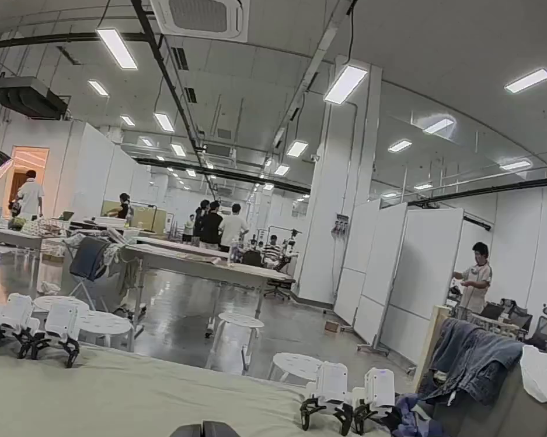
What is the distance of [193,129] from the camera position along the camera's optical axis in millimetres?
7923

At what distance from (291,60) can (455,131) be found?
4.212 m

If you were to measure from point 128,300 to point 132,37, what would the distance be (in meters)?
3.870

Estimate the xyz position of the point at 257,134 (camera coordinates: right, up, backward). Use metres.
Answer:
(-0.369, 2.165, -8.476)

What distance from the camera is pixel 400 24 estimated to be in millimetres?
4952

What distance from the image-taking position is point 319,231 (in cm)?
635.1

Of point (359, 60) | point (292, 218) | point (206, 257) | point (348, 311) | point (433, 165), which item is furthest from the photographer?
point (433, 165)

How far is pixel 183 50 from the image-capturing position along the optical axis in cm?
658.2

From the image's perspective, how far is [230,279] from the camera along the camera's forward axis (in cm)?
237.7

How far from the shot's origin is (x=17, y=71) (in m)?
5.539

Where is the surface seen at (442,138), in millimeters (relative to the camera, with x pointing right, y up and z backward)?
(4142, 2068, -7514)

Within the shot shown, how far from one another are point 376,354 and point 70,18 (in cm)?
726.3

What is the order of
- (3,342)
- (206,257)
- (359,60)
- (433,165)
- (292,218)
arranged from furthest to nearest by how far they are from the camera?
(433,165) → (292,218) → (359,60) → (206,257) → (3,342)

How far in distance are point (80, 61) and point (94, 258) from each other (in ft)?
20.738

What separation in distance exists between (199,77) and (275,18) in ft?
8.123

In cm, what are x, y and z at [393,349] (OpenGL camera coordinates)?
(151.0, -151.4, -369.0)

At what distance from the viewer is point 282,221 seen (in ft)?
24.335

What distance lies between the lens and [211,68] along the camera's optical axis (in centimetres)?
713.2

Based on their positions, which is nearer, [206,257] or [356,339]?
[206,257]

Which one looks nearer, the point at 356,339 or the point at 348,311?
the point at 356,339

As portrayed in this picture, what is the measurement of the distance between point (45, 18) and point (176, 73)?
2970 mm

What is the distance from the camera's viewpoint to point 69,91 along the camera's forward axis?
257.17 inches

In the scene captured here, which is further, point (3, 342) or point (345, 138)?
point (345, 138)
